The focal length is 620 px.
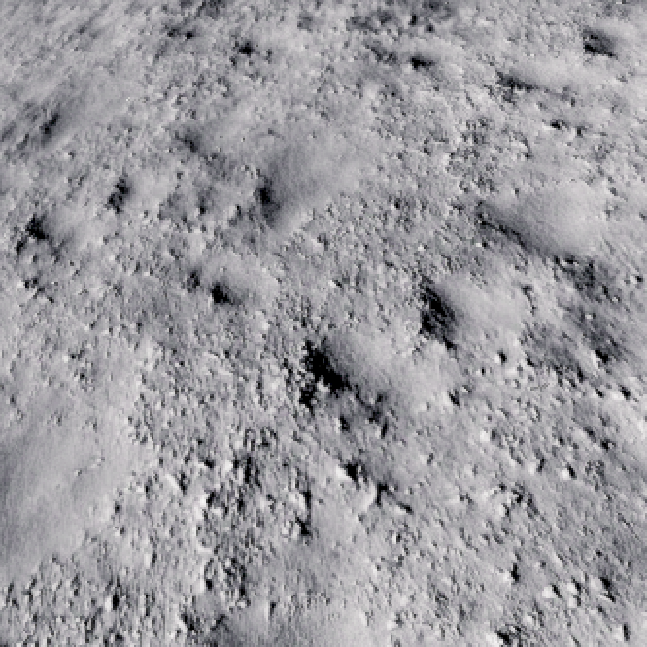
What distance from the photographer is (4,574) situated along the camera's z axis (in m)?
4.80

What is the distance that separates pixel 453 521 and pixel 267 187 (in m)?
3.91

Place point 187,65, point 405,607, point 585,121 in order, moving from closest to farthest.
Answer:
point 405,607 → point 585,121 → point 187,65

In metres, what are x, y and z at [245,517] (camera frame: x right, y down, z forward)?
(-0.58, 1.34, 4.70)

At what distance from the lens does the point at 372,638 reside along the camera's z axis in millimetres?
4168

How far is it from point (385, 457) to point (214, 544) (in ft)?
4.46

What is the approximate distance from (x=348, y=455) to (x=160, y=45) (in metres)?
7.80

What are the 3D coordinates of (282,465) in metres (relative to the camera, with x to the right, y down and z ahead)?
(-0.33, 1.01, 4.86)

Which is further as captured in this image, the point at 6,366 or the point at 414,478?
the point at 6,366

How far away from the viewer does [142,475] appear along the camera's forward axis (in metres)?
5.03

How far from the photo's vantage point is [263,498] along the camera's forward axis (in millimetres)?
4752

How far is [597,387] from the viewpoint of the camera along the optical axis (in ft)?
15.7

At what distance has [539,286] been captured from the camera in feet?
17.6

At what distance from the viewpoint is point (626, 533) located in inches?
167

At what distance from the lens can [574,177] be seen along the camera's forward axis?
5.95 m

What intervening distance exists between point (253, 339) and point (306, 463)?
125cm

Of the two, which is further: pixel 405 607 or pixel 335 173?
pixel 335 173

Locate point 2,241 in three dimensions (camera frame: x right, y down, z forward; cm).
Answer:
(-382, -99, 703)

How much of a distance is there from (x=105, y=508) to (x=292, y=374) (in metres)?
1.77

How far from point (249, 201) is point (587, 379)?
3708 millimetres

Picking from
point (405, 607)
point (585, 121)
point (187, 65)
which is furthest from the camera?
point (187, 65)

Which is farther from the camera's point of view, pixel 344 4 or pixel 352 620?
pixel 344 4

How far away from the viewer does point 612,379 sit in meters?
4.80
